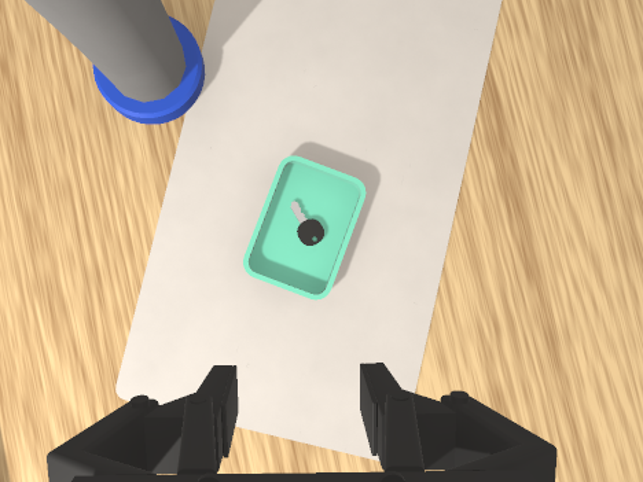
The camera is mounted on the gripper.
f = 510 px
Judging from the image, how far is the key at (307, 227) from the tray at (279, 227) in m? 0.023
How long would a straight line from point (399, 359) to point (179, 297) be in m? 0.191
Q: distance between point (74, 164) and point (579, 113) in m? 0.437
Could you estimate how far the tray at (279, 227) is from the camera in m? 0.430
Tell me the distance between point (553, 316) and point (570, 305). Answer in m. 0.018
